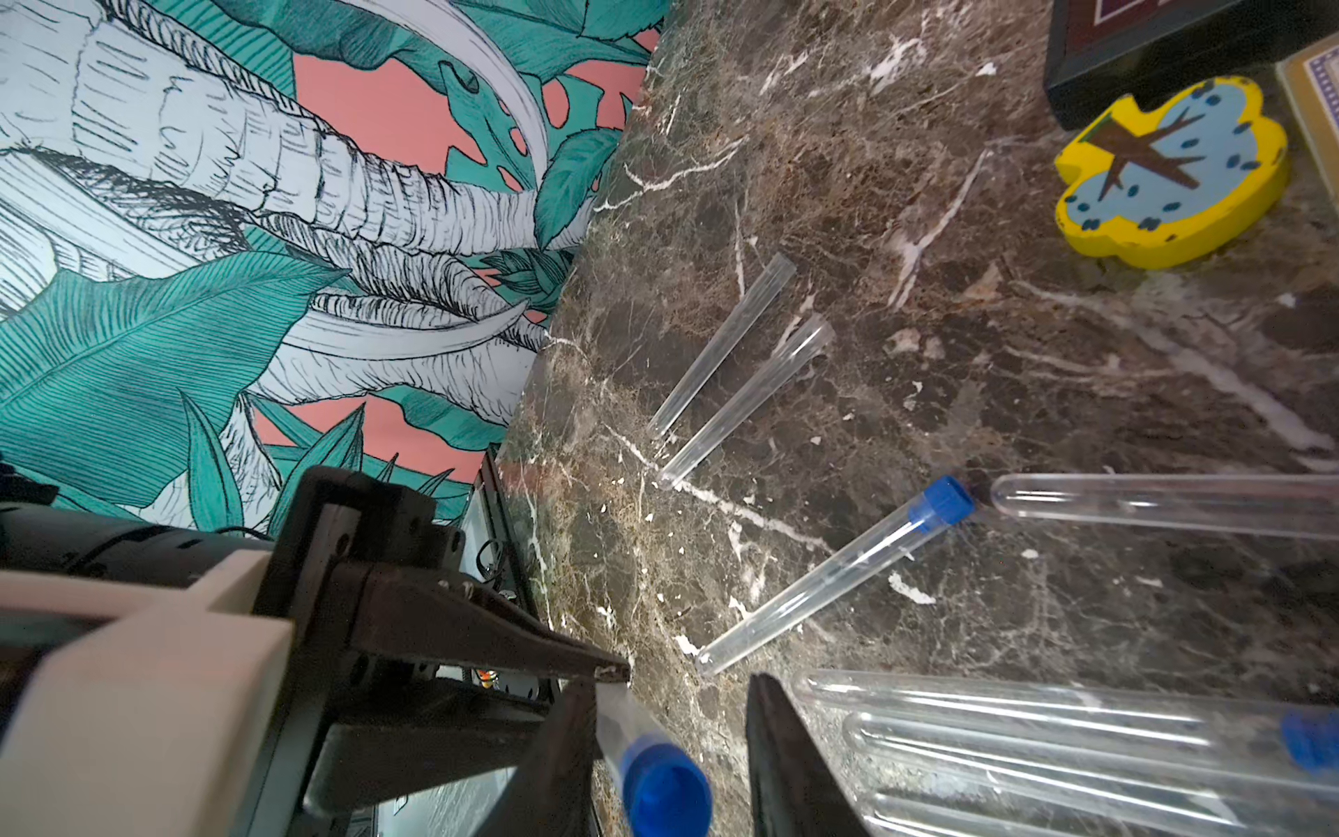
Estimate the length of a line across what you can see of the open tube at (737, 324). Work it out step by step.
True size: about 15.3 cm
Opposite edges: (650, 435), (789, 259)
Size in pixels = sqrt((789 - 650)^2 + (435 - 259)^2) = 224 px
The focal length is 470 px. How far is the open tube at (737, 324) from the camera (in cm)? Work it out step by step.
Distance from the camera = focal length * true size / size in pixels = 470 * 15.3 / 224 = 32.1 cm
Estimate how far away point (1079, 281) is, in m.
0.17
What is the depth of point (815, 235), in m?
0.28
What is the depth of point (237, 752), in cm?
6.6
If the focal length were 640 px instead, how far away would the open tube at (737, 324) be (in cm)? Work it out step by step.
Distance from the camera = focal length * true size / size in pixels = 640 * 15.3 / 224 = 43.7 cm
